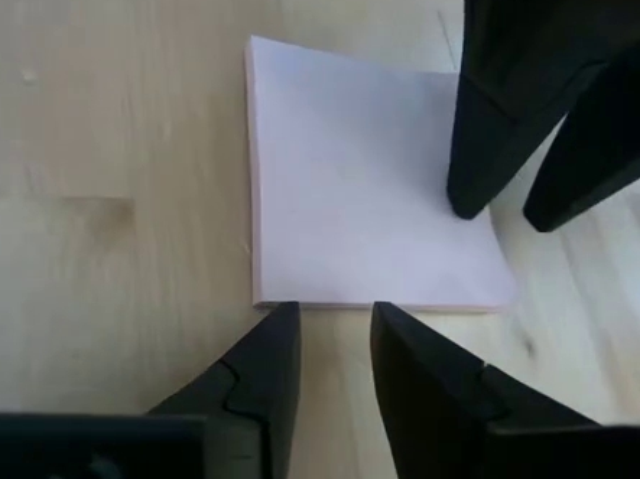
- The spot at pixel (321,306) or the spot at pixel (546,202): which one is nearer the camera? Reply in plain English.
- Depth-wise, of the spot at pixel (321,306) and the spot at pixel (546,202), the nearer is the spot at pixel (321,306).
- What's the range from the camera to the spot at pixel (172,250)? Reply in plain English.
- The picture puts the spot at pixel (172,250) at a depth of 10.4 cm.
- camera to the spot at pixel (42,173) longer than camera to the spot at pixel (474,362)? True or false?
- true
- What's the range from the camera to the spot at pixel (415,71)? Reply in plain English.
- From where the picture was taken, the spot at pixel (415,71) is about 16.1 cm away.
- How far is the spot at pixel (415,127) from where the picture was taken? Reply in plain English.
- The range from the camera to the spot at pixel (415,127) is 15.1 cm.
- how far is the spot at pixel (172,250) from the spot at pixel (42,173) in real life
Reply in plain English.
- Taking depth into account, the spot at pixel (42,173) and the spot at pixel (172,250) are 3.2 cm apart.
